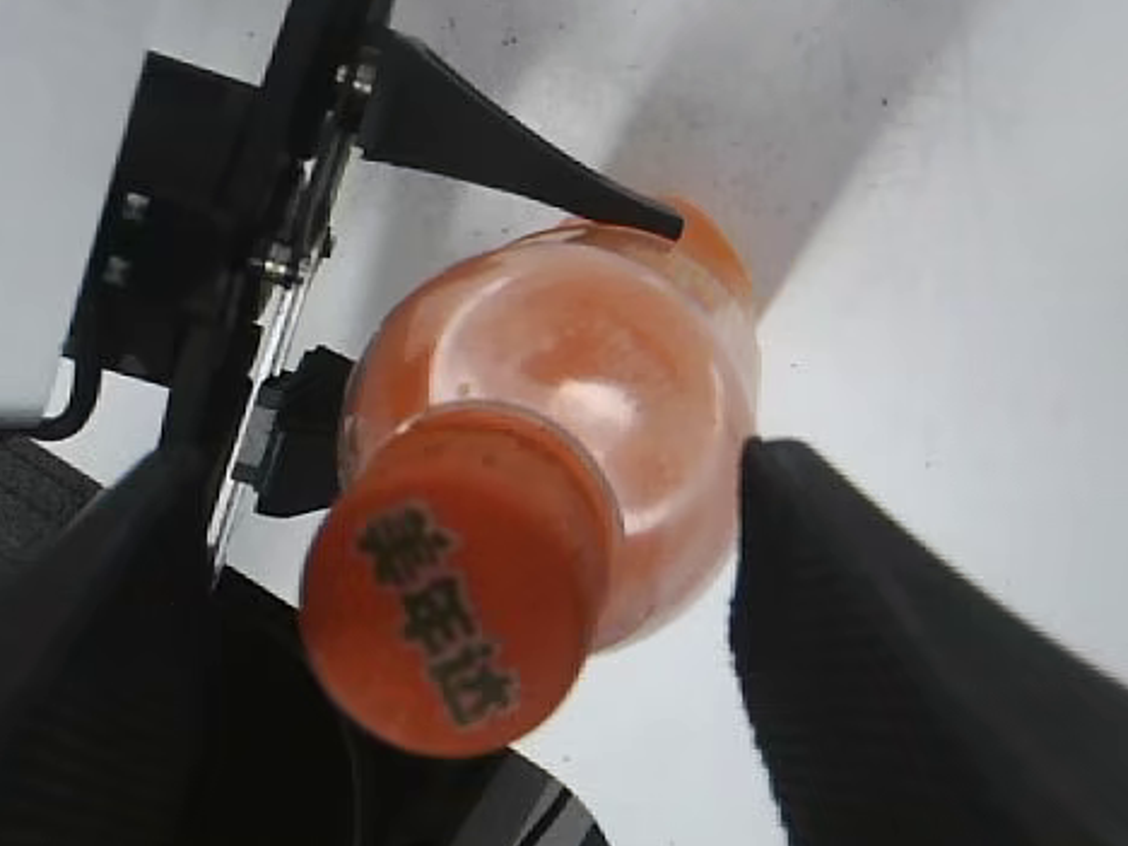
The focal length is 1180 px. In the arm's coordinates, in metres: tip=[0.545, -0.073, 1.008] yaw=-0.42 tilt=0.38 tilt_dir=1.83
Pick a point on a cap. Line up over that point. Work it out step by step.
Cap: pixel (454, 589)
Spot straight below the gripper: (476, 538)
Offset right in the picture ≈ 0.000 m
Offset up in the picture ≈ -0.002 m
Picture right, in the arm's axes = (cos(yaw), sin(yaw)) = (cos(-0.42), sin(-0.42)) = (0.913, -0.408)
Picture up, in the arm's axes = (-sin(yaw), cos(yaw)) = (0.408, 0.913)
Move = offset right · picture right + offset up · picture up = 0.000 · (0.913, -0.408) + (-0.002) · (0.408, 0.913) = (-0.001, -0.002) m
Goal = tip + move = (0.545, -0.073) + (-0.001, -0.002) = (0.544, -0.075) m
Distance to move = √((-0.001)² + (-0.002)²) = 0.002 m
Lined up before the move (within 0.02 m)? 0.002 < 0.02, so yes
